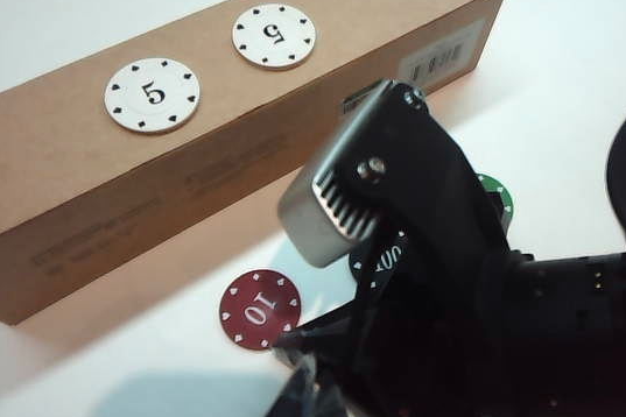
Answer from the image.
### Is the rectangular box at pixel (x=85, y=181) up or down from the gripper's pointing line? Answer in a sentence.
To aim directly at the rectangular box at pixel (x=85, y=181), the end effector must shift, in its own frame, down.

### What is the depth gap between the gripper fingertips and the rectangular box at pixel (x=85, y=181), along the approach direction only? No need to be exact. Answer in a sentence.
The along-axis distance from the fingertips to the rectangular box at pixel (x=85, y=181) works out to 0.12 m.

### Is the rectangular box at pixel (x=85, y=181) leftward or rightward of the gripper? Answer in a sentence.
In this image, the rectangular box at pixel (x=85, y=181) sits on the gripper's left.

